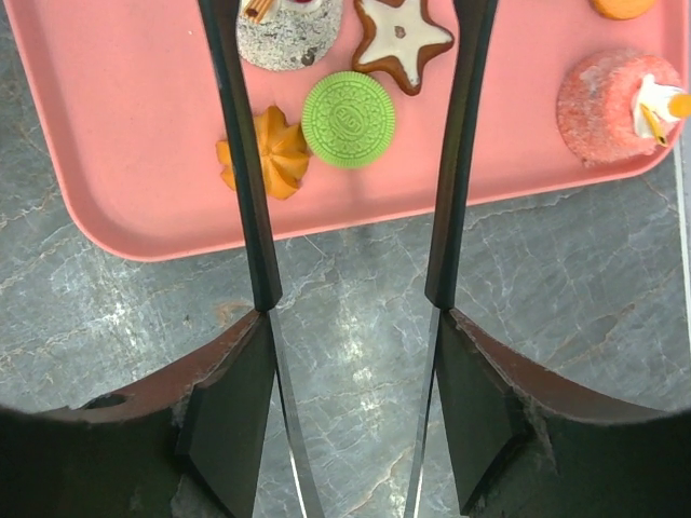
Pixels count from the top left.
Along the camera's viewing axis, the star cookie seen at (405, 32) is twenty-one centimetres out.
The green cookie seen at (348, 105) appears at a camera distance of twenty-two centimetres.
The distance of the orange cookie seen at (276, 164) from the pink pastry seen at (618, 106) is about sixteen centimetres.
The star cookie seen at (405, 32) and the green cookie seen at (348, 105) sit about four centimetres from each other.
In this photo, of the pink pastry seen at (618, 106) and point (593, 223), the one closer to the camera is the pink pastry seen at (618, 106).
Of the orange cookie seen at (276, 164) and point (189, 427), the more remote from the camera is the orange cookie seen at (276, 164).
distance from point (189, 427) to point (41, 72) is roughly nineteen centimetres
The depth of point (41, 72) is twenty centimetres.
